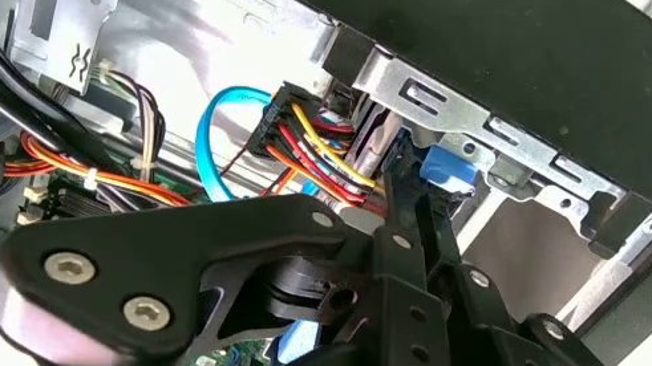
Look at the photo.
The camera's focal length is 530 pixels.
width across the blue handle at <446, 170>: 1.0 centimetres
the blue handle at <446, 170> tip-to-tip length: 1.7 centimetres
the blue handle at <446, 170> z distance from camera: 15.2 centimetres
